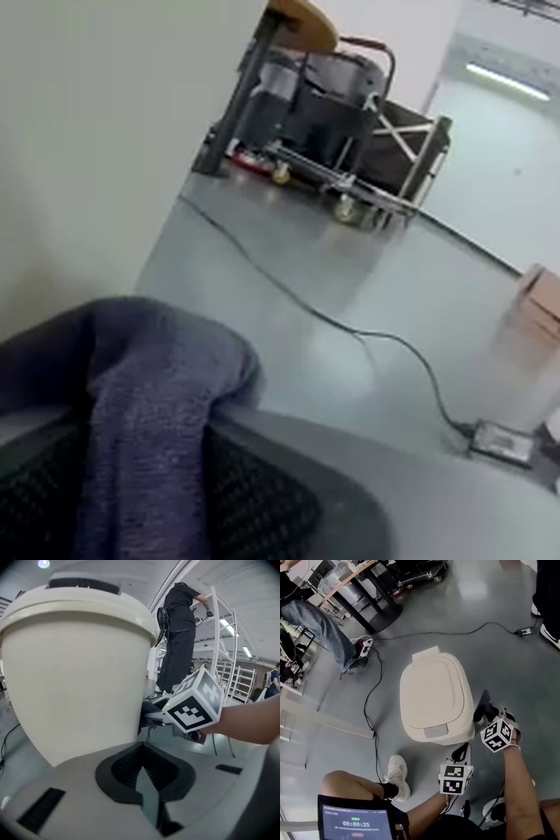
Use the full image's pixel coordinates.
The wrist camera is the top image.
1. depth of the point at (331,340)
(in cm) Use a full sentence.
The distance between the lens and the point at (331,340) is 69.2 cm.
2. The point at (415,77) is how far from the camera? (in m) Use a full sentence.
Along the camera's viewing axis, the point at (415,77) is 2.971 m out.
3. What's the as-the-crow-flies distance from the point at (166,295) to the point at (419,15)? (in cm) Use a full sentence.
Between the point at (166,295) and the point at (419,15), the distance is 358.3 cm.
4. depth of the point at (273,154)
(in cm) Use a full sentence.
The depth of the point at (273,154) is 191.8 cm.
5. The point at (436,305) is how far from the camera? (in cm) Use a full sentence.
The point at (436,305) lies at roughly 134.4 cm from the camera.
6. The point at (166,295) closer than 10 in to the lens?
No.
